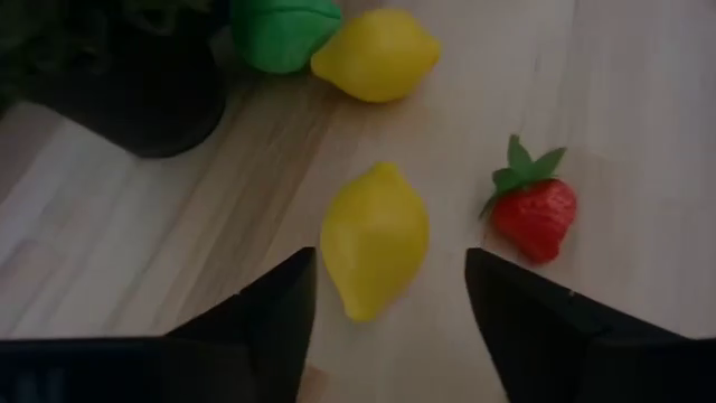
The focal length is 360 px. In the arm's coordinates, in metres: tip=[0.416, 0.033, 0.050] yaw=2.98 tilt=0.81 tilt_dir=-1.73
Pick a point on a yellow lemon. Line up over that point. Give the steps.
Yellow lemon: at (375, 237)
Going straight down, the gripper lands at: (388, 293)
Offset right in the picture ≈ -0.005 m
Offset up in the picture ≈ 0.017 m
Picture right, in the arm's axes = (cos(yaw), sin(yaw)) = (cos(2.98), sin(2.98)) = (-0.987, 0.161)
Picture up, in the arm's axes = (-sin(yaw), cos(yaw)) = (-0.161, -0.987)
Move = offset right · picture right + offset up · picture up = -0.005 · (-0.987, 0.161) + 0.017 · (-0.161, -0.987) = (0.002, -0.018) m
Goal = tip + move = (0.416, 0.033) + (0.002, -0.018) = (0.418, 0.015) m
Length of the move = √(0.002² + (-0.018)²) = 0.018 m
Lined up to begin with (within 0.02 m)? 0.018 < 0.02, so yes
